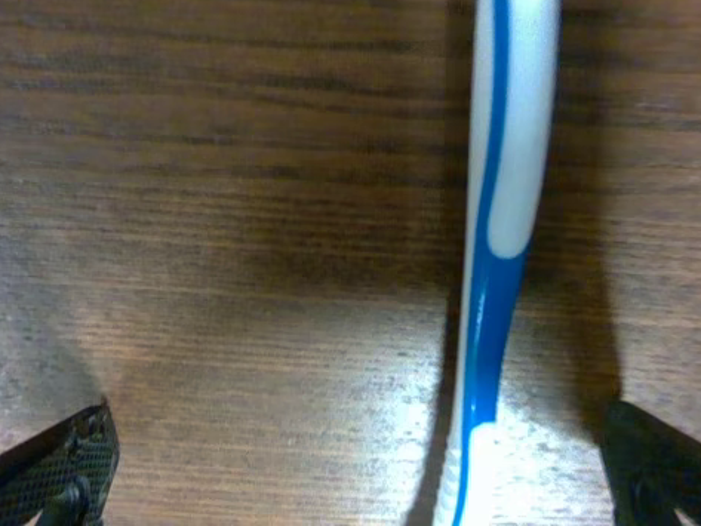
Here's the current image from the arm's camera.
the blue toothbrush left-right offset from the jaws ... right by 23mm
Wrist image vertical direction from the gripper axis for the blue toothbrush ... up
